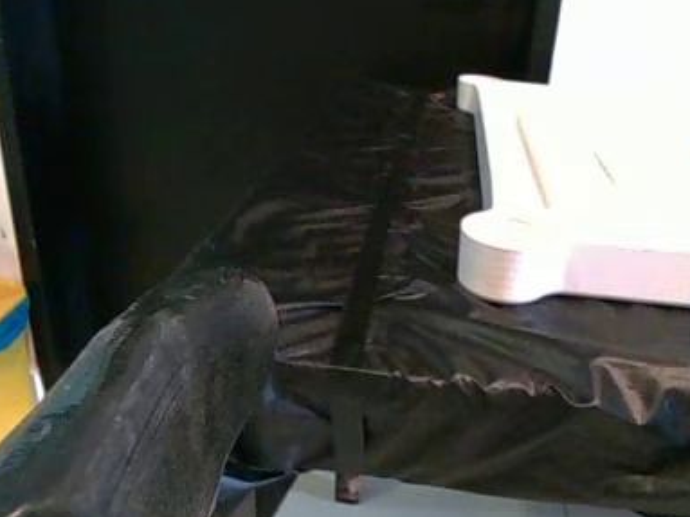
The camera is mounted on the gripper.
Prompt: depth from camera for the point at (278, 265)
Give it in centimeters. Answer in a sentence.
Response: Along the camera's viewing axis, the point at (278, 265) is 44.1 centimeters out.

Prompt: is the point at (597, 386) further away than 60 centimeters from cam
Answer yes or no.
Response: No

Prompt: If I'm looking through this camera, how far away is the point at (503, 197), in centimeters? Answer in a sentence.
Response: The point at (503, 197) sits 51.0 centimeters from the camera.

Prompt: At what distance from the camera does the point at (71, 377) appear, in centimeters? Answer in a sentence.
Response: The point at (71, 377) lies at roughly 7.2 centimeters from the camera.

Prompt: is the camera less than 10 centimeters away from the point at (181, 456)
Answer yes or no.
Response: Yes

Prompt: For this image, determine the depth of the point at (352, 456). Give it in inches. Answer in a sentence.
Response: The estimated depth of the point at (352, 456) from the camera is 14.9 inches.

